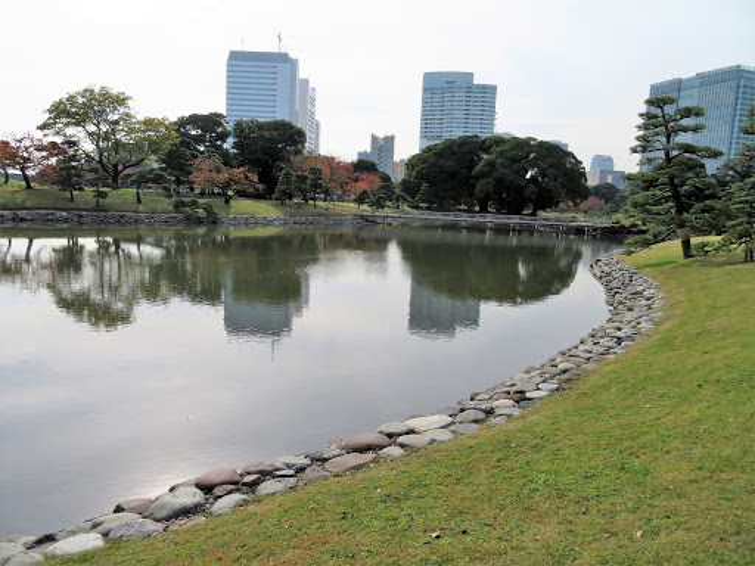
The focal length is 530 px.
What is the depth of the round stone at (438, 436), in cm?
619.1
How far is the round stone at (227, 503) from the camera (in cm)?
489.5
